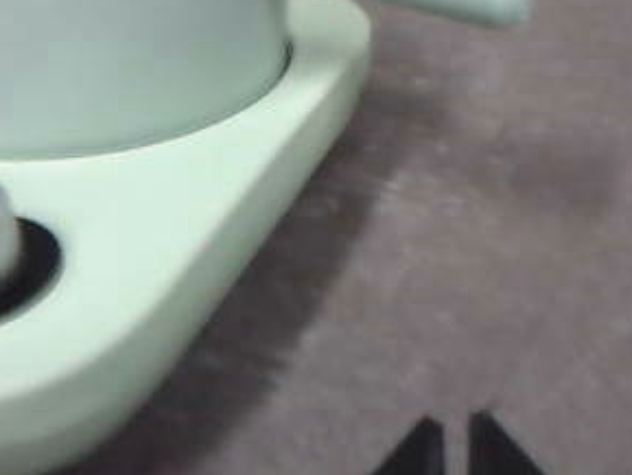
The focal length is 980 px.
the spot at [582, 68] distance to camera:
484 millimetres
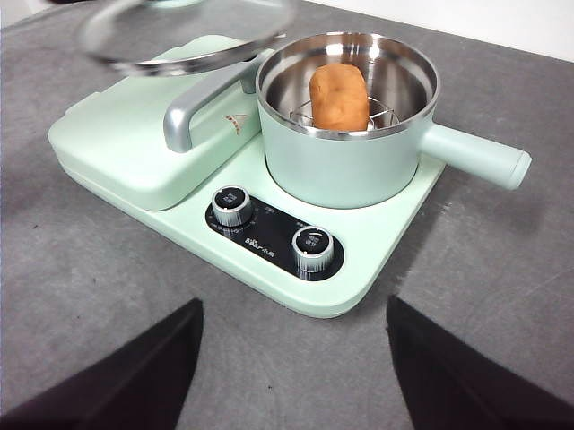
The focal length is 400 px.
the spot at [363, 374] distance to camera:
324 millimetres
